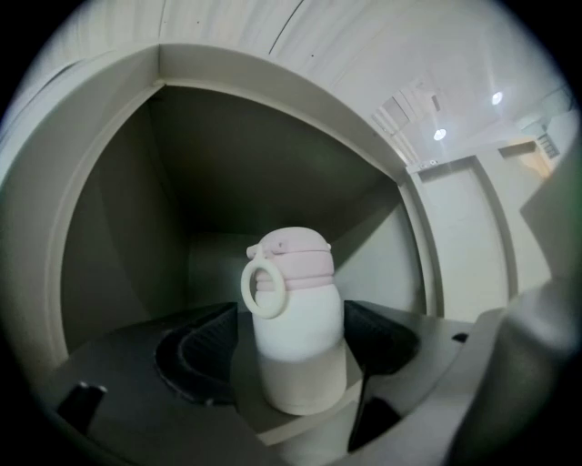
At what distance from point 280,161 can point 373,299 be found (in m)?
0.237

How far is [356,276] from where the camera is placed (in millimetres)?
233

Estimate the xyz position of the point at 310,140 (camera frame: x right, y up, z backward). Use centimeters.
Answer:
(1.5, 7.6, -10.0)

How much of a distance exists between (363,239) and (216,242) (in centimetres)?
35.7

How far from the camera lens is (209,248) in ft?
1.116

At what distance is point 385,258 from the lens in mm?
187

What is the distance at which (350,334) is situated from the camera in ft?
0.228

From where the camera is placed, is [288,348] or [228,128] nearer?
[288,348]

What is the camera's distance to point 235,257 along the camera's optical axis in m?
0.370

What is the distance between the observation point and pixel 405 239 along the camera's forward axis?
0.157m

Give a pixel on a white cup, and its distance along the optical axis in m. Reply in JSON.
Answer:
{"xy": [295, 349], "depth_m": 0.056}

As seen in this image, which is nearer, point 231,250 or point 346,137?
point 346,137

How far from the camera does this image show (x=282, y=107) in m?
0.071

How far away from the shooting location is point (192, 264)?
12.24 inches

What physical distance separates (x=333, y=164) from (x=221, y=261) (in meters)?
0.355

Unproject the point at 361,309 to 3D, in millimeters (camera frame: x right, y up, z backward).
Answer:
(37, -40, -63)

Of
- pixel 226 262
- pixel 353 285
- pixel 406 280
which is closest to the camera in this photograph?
pixel 406 280

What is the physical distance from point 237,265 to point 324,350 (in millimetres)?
355
